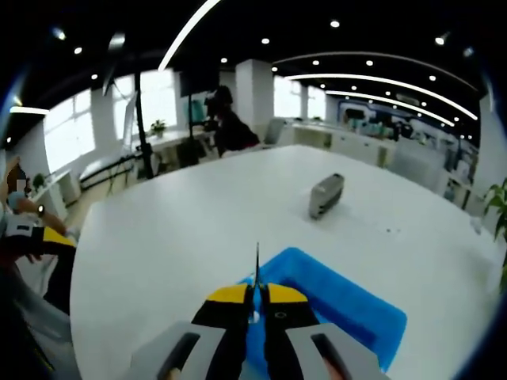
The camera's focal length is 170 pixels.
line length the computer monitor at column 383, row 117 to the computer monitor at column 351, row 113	102.3 cm
